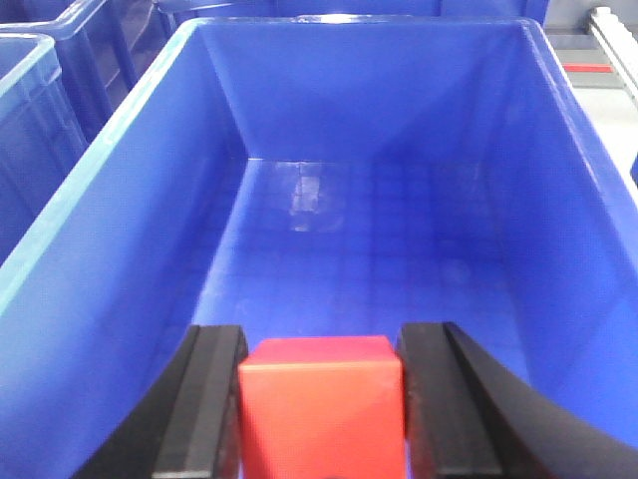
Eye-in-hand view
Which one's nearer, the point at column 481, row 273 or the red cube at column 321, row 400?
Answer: the red cube at column 321, row 400
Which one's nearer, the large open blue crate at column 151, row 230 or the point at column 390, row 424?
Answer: the point at column 390, row 424
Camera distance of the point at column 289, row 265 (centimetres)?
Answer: 48.8 cm
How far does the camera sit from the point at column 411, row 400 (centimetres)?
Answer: 9.1 cm
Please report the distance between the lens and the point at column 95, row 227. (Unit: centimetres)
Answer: 33.2 cm
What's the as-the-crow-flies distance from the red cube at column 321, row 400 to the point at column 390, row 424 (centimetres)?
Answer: 1.4 cm
